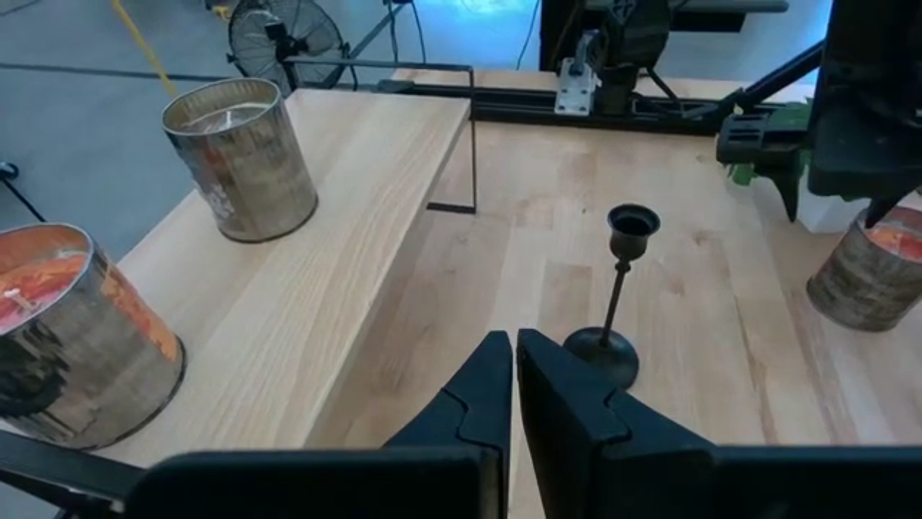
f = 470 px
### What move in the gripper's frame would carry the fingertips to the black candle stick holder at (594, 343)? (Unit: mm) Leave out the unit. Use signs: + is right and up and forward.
(104, -153, 270)

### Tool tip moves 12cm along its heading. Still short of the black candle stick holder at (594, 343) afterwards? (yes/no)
yes

